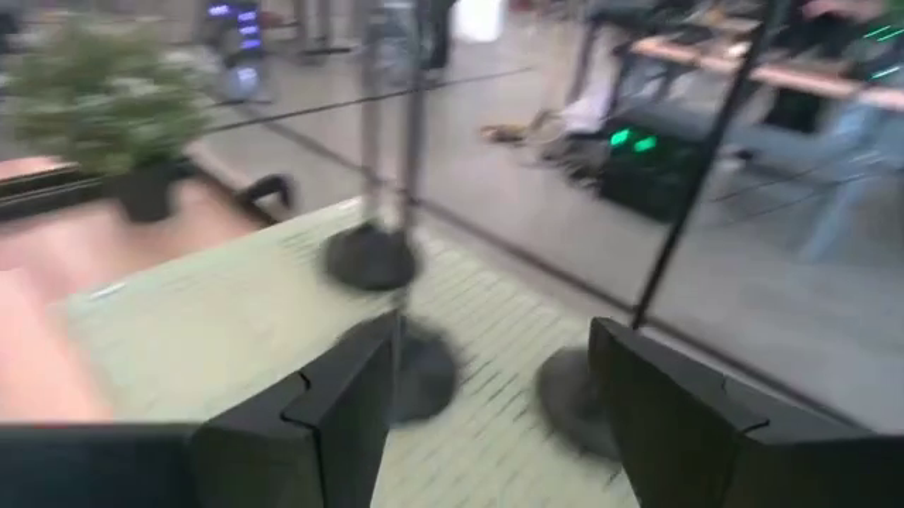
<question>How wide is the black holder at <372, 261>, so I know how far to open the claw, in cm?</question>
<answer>6 cm</answer>
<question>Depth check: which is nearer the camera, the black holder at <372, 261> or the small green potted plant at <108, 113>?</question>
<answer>the black holder</answer>
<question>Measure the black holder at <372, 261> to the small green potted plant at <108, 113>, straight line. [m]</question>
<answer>0.34 m</answer>
